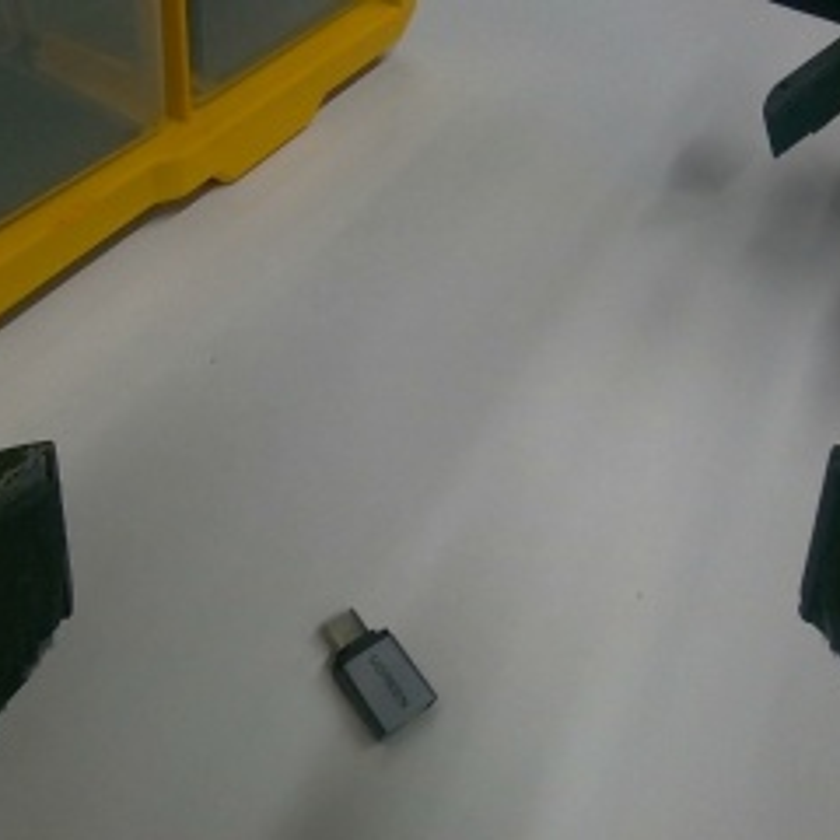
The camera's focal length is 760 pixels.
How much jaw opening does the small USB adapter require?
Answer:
1.5 cm.
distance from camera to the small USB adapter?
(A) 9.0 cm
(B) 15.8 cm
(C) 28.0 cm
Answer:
B
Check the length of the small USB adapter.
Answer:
2.7 cm.
